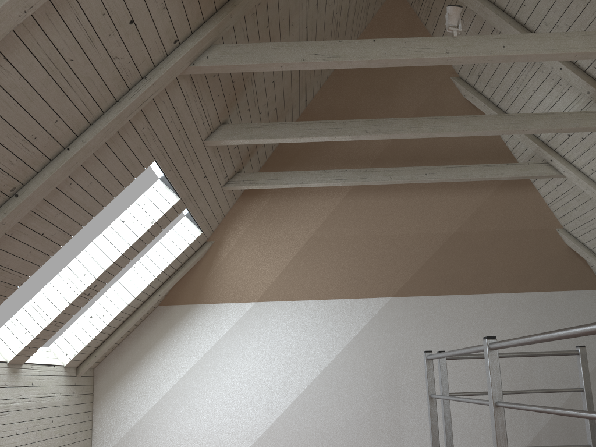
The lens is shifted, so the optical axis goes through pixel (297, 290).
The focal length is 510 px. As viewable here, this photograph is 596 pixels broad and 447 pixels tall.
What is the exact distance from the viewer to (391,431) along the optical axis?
11.9ft

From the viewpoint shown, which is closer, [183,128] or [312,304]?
[183,128]

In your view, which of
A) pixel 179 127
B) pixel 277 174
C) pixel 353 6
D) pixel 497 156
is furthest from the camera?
pixel 497 156

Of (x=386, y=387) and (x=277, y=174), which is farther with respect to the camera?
(x=386, y=387)

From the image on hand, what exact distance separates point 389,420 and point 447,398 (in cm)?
171

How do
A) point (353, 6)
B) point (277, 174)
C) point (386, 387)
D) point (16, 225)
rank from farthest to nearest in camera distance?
point (386, 387)
point (277, 174)
point (353, 6)
point (16, 225)

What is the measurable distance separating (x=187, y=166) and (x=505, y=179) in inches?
75.0

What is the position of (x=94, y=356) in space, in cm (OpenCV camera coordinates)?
(-137, 45, 344)

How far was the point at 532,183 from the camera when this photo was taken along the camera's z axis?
3429mm

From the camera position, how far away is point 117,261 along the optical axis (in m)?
2.73

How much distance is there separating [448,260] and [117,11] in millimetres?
2760

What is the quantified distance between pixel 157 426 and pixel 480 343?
7.89 feet

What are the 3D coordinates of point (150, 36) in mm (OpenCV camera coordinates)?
(-488, -838, 1692)

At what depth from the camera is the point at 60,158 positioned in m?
1.76

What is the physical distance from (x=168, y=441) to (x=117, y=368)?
2.11 feet

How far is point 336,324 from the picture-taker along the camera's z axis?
148 inches

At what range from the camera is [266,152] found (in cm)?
323

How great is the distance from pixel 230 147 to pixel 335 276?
132cm

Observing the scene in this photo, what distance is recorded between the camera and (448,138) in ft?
10.8

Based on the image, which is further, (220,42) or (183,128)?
(183,128)

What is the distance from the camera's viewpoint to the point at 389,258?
365cm

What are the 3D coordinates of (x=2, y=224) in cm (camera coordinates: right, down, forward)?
(-101, -22, 174)

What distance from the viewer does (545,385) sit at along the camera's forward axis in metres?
3.68
